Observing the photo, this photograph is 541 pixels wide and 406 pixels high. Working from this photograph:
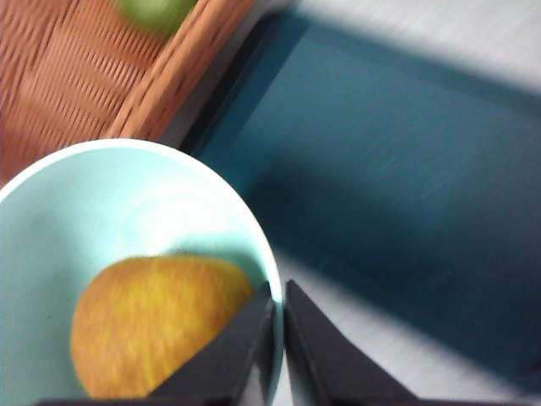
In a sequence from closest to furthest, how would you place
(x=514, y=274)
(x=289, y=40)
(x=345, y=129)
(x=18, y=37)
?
(x=514, y=274) → (x=345, y=129) → (x=289, y=40) → (x=18, y=37)

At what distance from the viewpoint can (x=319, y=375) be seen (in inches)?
2.84

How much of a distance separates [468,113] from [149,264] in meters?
0.207

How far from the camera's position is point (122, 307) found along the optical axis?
12.5 centimetres

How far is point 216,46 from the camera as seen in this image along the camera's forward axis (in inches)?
11.25

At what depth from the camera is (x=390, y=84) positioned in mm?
252

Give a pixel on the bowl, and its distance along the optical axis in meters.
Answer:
(110, 204), 0.148 meters

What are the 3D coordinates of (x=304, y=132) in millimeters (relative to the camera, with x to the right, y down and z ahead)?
(23, -47, 258)

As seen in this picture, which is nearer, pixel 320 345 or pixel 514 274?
pixel 320 345

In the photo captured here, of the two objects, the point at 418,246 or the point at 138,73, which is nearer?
the point at 418,246

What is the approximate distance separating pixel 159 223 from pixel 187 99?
0.518ft

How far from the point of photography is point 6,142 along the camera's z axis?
0.306 metres

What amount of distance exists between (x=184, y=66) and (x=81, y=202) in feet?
0.460

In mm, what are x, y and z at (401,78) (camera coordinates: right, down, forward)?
(86, -81, 251)

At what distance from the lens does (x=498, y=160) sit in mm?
223

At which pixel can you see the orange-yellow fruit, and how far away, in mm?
(156,326), 120 mm

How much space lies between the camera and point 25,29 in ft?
1.028

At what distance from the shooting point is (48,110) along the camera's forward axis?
0.309 meters

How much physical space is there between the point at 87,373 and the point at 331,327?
87 mm
